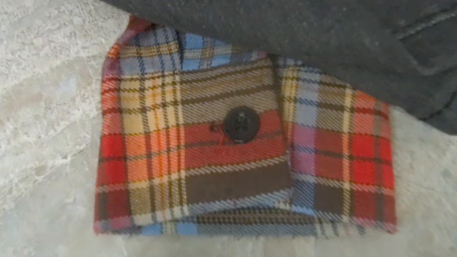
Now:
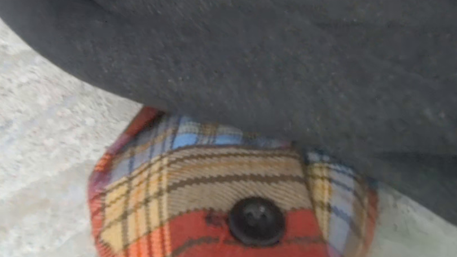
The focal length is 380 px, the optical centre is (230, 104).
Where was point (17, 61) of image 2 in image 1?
out of view
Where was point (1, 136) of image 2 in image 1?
out of view
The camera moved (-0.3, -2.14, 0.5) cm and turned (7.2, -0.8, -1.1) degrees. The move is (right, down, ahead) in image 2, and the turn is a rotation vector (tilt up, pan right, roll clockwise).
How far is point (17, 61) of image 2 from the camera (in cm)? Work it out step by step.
Match in image 1: out of view, so can't triangulate
Depth by eye ≈ 18.3 cm
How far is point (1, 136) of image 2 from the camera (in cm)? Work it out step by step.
Match in image 1: out of view, so can't triangulate
Depth by eye ≈ 16.6 cm
